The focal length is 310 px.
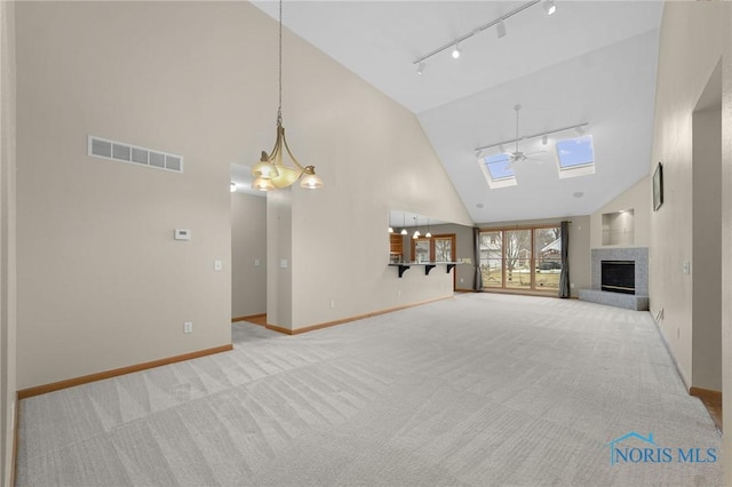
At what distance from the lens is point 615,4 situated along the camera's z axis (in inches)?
172

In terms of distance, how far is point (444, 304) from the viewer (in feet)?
26.8

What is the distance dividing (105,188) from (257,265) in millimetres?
3458

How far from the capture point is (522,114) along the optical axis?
6.90 m

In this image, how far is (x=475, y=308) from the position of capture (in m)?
7.59

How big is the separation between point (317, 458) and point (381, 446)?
1.40ft

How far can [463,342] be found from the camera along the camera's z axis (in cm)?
456

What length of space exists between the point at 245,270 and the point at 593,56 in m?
7.52

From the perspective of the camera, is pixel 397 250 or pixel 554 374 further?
pixel 397 250

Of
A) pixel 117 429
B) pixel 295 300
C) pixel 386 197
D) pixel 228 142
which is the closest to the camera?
pixel 117 429

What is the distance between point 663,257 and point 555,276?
5.71 meters

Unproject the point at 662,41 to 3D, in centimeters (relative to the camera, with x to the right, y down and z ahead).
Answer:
(446, -303, 467)

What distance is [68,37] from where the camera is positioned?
3070 mm

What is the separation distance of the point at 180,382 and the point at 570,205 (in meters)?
10.1

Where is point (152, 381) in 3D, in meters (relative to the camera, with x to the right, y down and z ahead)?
(-2.17, 1.40, 3.16)

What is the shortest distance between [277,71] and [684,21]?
483 cm

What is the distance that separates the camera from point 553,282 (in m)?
9.97

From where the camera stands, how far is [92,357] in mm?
3158

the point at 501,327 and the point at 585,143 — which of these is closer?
the point at 501,327

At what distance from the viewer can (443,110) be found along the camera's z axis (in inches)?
299

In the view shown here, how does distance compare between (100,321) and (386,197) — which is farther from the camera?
(386,197)

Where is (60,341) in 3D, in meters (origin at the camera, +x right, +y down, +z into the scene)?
(-2.95, 0.94, 3.00)

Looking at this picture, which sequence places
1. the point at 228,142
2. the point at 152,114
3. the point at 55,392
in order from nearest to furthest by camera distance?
the point at 55,392
the point at 152,114
the point at 228,142
